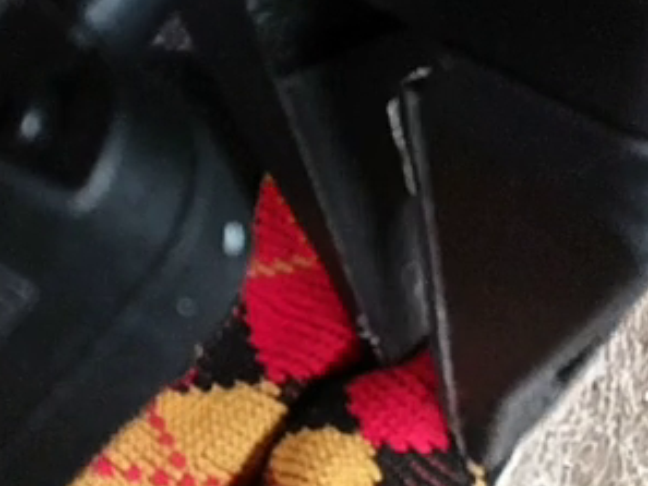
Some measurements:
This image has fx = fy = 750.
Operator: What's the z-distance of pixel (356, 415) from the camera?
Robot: Approximately 9.7 cm.
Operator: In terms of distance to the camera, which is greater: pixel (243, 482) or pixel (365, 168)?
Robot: My answer is pixel (243, 482).
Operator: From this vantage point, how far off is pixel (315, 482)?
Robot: Somewhere near 9.3 cm.
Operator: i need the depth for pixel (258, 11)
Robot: 6.1 cm, roughly.
